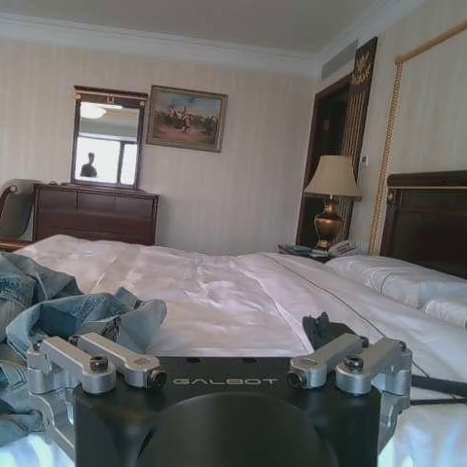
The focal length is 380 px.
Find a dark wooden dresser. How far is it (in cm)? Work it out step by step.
Position in the image: (89, 213)
Endpoints: (34, 211), (156, 217)
Apparent span = √((156 - 34)² + (217 - 211)²) = 122 px
True span ≈ 114.0 cm
Depth = focal length × true span / apparent span = 380 × 114.0 / 122 = 355.1 cm
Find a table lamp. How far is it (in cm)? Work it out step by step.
Position in the image: (333, 180)
Endpoints: (324, 155), (340, 229)
Apparent span = √((340 - 324)² + (229 - 155)²) = 76 px
True span ≈ 58.1 cm
Depth = focal length × true span / apparent span = 380 × 58.1 / 76 = 290.5 cm
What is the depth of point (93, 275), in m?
1.41
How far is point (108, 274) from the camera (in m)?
1.45
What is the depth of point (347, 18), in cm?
322.3
